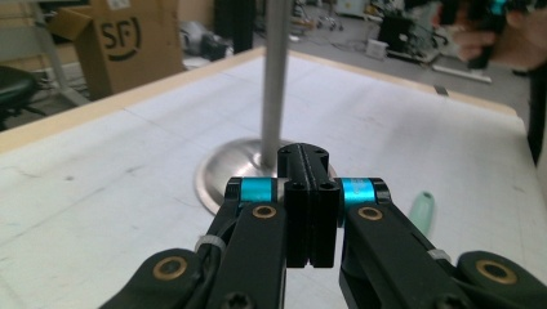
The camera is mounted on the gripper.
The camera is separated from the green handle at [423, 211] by 10.6 in.
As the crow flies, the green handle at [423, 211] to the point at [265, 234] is 10.1 in.
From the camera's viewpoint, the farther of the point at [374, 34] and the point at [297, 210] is the point at [374, 34].
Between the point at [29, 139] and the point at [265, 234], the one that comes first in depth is the point at [265, 234].
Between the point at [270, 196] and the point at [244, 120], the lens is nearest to the point at [270, 196].
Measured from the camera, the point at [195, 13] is 119.2 in away.
